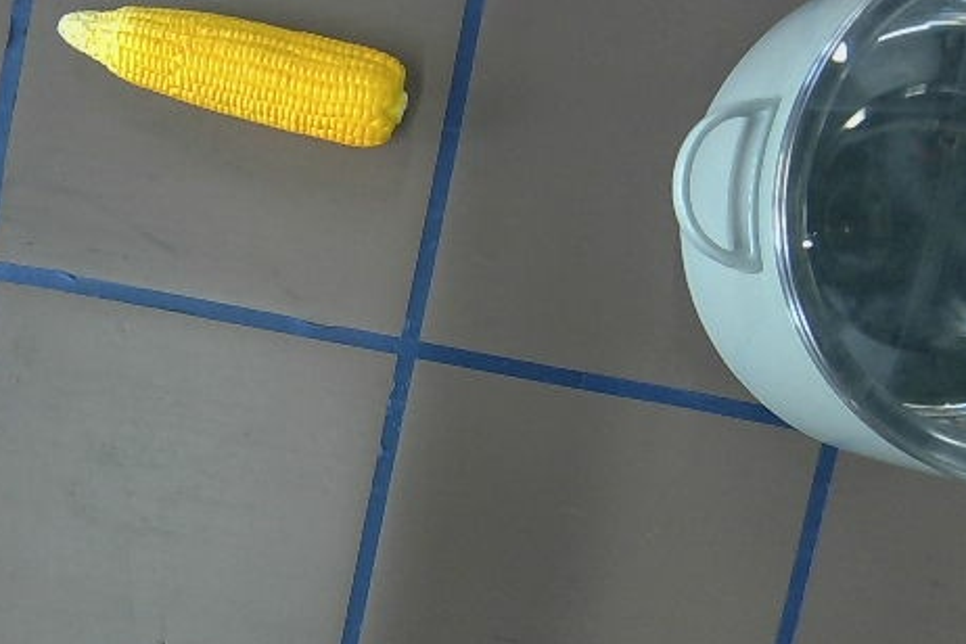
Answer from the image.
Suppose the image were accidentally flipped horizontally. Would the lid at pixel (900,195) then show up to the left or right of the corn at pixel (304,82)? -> Left
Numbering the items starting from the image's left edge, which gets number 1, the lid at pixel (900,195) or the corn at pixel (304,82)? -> The corn
